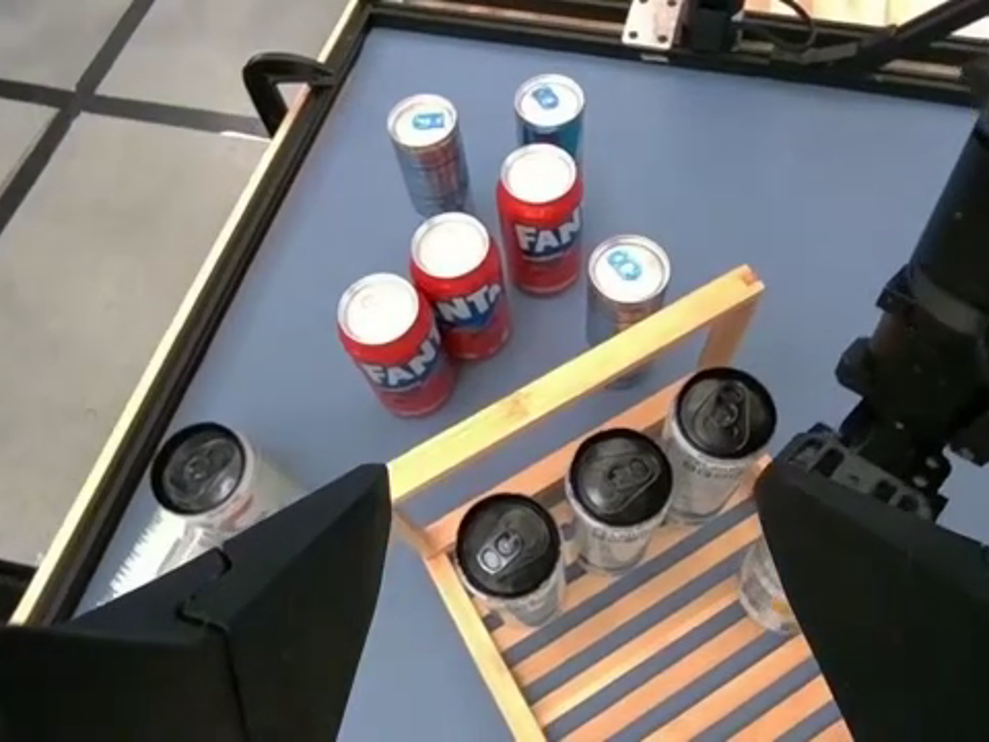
What lateral offset do the fingertips have to make up to be aligned with the standing cans near [623, 485]? Reply in plain English.
Roughly 45 millimetres to the right for the standing cans near [623, 485].

Along the gripper's pointing direction, would the standing cans near [623, 485] lie beyond a 100 millimetres advance? True or false?
True

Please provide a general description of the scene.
Several beverage cans stand on a blue-grey work surface, including red Fanta cans and slim silver and blue cans with blue tabs. A slatted wooden rack in the foreground holds cans with black lids, and another black-lidded can stands to the left. Black gripper fingers extend into the lower part of the view, and black mechanical equipment is visible on the right.

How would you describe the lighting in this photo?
The scene is brightly lit, with the tops of some cans appearing nearly white.

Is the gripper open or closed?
The gripper is open.

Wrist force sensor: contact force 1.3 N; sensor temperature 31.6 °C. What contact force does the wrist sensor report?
1.3 N

